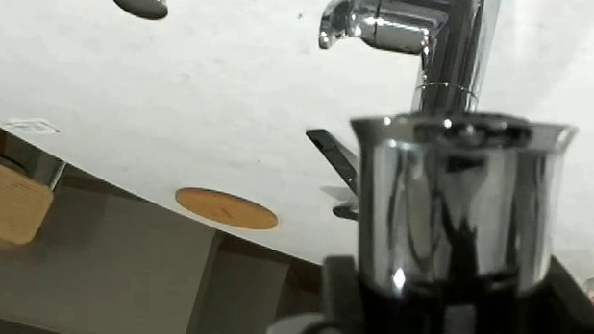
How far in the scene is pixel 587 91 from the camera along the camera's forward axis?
0.600 meters

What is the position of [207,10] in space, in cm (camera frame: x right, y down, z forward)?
(-7.8, -13.5, 62.6)

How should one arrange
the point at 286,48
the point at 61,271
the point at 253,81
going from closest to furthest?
1. the point at 286,48
2. the point at 253,81
3. the point at 61,271

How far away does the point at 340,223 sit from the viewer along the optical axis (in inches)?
47.27

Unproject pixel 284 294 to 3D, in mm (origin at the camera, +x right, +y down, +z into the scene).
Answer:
(-123, 1320, 7219)

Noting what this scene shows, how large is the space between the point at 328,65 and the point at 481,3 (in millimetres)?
263

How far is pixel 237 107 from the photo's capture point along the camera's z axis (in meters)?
0.820

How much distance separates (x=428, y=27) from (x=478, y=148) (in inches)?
11.69

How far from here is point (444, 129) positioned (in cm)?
13.9

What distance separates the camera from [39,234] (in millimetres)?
6020

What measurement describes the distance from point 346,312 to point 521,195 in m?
0.042

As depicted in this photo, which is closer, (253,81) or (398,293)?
(398,293)

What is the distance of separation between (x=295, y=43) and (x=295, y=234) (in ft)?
2.510

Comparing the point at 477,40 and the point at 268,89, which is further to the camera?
the point at 268,89

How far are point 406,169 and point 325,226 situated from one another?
112.2 cm

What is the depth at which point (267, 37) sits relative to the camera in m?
0.643

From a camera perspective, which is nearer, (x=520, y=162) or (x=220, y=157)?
(x=520, y=162)

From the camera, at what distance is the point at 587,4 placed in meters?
0.490

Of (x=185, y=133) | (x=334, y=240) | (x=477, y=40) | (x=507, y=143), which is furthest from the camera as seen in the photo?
(x=334, y=240)

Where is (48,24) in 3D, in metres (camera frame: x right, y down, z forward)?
(-0.250, -0.143, 0.731)

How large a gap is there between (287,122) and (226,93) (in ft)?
0.266

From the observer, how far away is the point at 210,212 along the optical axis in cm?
130.7

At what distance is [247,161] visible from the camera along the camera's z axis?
0.999 meters
